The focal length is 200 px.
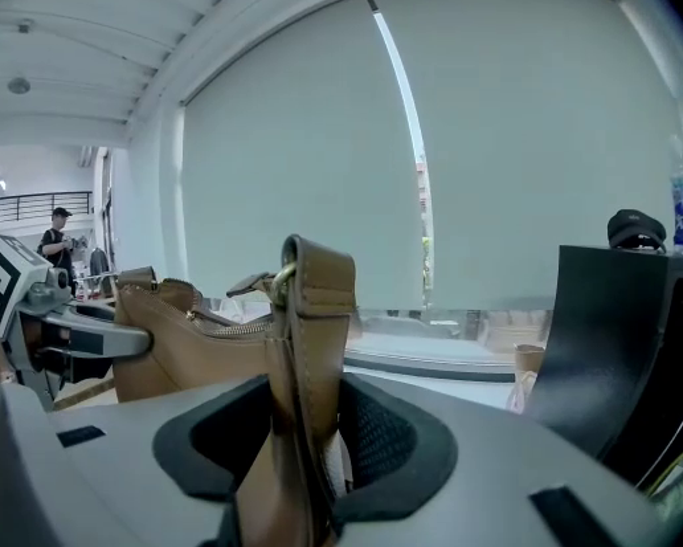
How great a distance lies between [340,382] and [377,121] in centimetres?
101.0

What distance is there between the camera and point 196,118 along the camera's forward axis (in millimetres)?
1117

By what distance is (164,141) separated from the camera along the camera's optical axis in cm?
109.2

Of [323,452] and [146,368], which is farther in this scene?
[146,368]

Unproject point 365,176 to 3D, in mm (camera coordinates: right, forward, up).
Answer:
(117, 846, 429)

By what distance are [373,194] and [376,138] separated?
0.254 metres

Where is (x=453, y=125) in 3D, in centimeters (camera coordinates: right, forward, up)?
(46.8, 65.8, 58.5)

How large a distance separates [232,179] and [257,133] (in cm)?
33.5

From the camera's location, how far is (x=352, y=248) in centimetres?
93.2

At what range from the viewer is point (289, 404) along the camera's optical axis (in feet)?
0.271

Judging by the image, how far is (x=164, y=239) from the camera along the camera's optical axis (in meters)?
1.214

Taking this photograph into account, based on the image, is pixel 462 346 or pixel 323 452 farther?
pixel 462 346

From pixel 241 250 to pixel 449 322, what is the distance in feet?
4.770

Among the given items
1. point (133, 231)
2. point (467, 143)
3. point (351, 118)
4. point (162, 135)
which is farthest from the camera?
point (133, 231)

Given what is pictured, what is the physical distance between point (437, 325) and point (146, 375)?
4.910 feet

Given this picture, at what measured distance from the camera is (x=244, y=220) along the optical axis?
110.9 centimetres

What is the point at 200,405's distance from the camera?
54 millimetres

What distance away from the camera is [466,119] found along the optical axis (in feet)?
2.082

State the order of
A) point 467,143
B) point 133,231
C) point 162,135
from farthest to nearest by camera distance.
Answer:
point 133,231 > point 162,135 > point 467,143

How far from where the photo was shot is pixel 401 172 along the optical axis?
31.20 inches

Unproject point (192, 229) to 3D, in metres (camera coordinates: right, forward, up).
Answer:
(-1.166, 1.293, 0.353)

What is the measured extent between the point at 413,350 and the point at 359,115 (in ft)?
4.201

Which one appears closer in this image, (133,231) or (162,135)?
(162,135)
